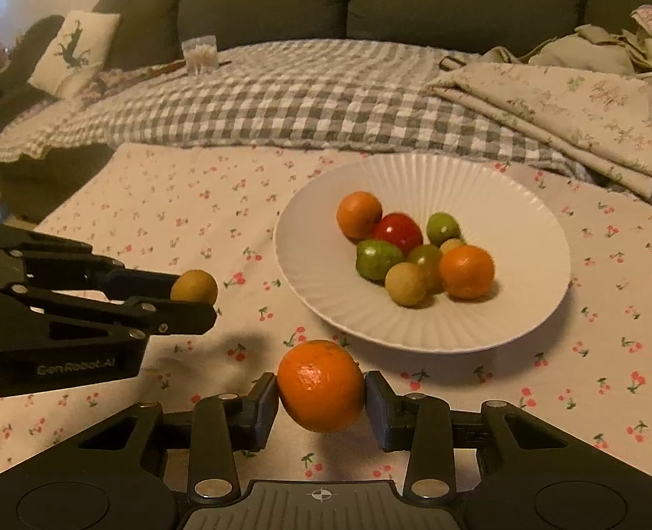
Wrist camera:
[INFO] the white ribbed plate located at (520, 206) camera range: 268 millimeters
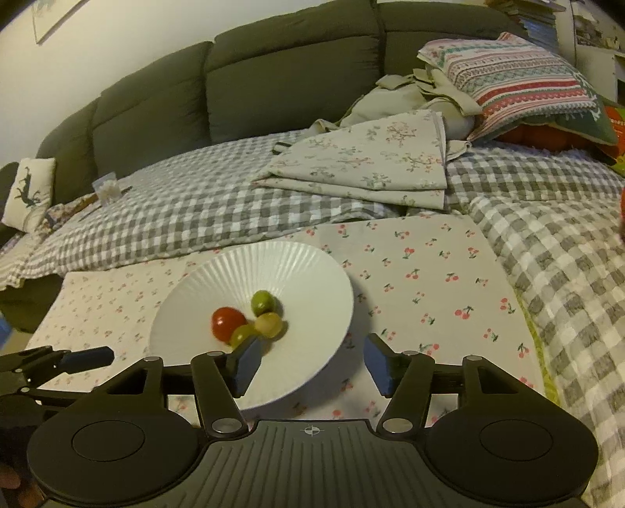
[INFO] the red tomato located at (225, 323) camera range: 276 millimeters
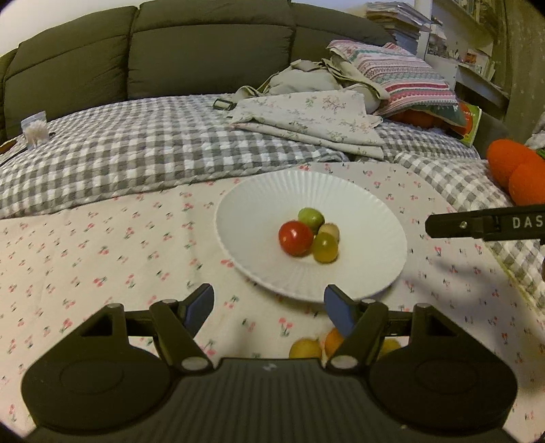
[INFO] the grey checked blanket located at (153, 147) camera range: 367 millimeters
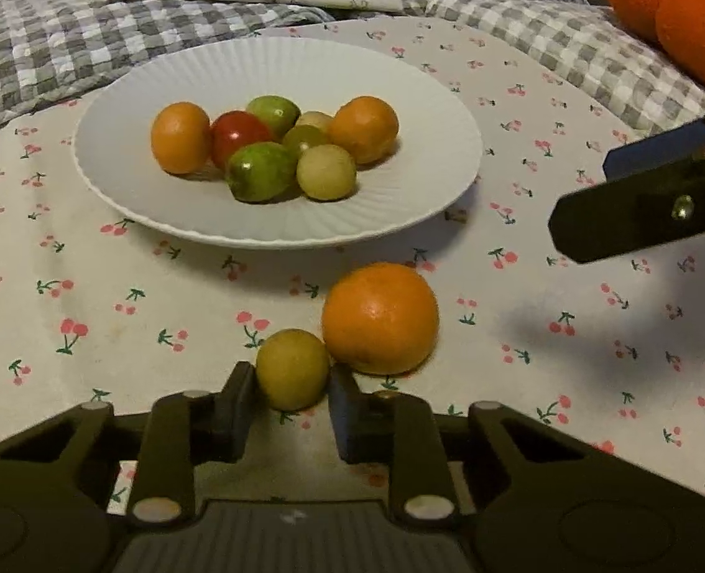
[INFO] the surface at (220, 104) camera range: 267 millimeters
